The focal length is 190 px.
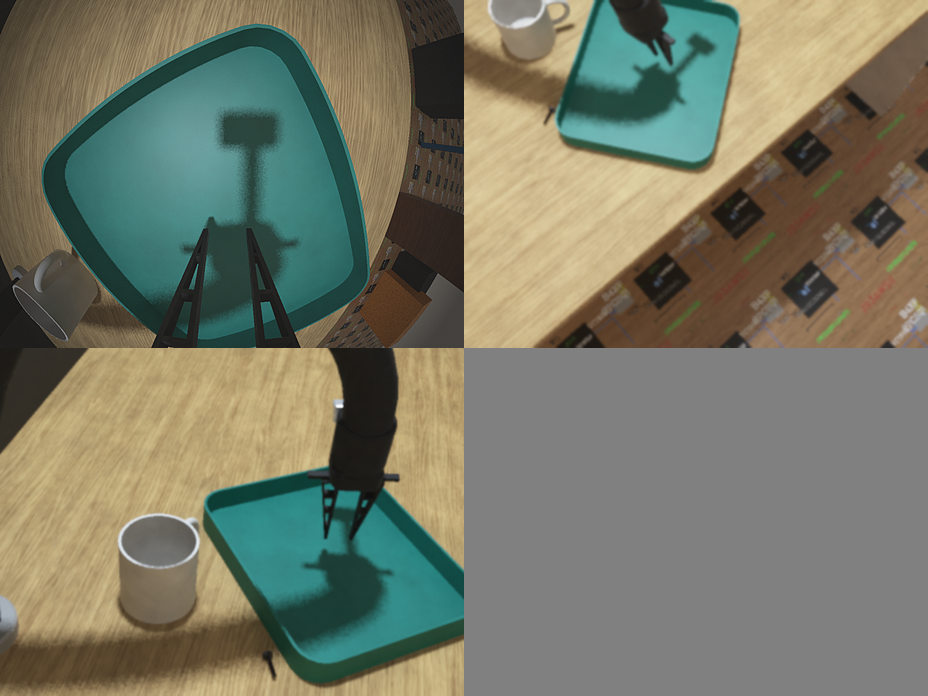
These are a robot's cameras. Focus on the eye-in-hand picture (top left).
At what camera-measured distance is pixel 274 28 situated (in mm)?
109

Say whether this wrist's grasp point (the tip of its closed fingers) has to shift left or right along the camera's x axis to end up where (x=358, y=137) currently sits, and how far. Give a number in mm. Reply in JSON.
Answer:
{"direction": "right", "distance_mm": 137}

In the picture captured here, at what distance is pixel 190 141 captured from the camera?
0.15 meters

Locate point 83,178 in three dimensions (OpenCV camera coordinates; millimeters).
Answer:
(-153, 5, 152)

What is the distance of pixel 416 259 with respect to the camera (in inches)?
44.88

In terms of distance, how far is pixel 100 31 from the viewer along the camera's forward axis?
12.6 centimetres

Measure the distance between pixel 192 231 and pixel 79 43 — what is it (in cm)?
24.4

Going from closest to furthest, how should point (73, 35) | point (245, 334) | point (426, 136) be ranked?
point (73, 35) → point (245, 334) → point (426, 136)

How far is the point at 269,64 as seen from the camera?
146 mm

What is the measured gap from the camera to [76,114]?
0.14m

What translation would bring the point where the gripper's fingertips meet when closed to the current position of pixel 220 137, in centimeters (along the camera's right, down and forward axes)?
(-0.6, -7.6, 1.0)

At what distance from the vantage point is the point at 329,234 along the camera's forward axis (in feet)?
0.60

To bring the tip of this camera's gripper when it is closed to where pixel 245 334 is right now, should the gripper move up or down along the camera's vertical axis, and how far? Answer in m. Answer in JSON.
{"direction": "down", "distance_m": 0.179}

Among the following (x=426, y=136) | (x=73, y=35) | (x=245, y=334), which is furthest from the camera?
(x=426, y=136)

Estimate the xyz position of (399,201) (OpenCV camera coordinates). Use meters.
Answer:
(1.306, 0.214, 1.058)

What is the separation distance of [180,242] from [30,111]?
25.6cm

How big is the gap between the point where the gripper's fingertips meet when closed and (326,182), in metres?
0.11

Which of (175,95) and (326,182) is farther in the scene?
(326,182)

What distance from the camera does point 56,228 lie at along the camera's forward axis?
0.531ft

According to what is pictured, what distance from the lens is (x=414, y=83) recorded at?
3.360 ft

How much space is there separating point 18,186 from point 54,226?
94 millimetres

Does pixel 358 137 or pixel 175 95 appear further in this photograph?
pixel 358 137

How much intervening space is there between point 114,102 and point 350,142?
219mm

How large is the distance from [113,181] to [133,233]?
0.06 m

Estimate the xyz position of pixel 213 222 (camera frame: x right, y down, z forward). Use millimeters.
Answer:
(-16, 45, 169)

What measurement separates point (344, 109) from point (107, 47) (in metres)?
0.25
